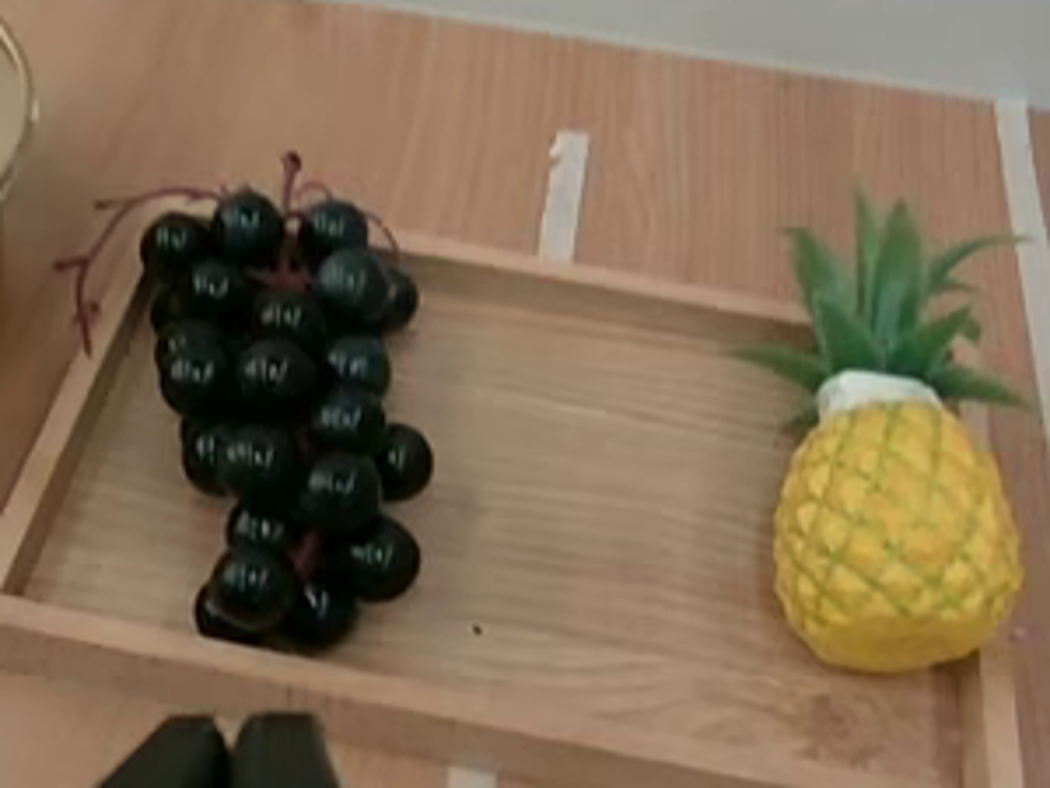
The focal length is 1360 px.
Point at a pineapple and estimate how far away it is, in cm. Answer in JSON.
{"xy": [897, 537], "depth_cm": 31.5}
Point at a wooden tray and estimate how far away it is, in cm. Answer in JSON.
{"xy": [586, 639], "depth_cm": 35.7}
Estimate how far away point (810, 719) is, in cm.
34.6
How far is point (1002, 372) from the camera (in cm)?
43.3
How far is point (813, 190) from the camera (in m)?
0.485
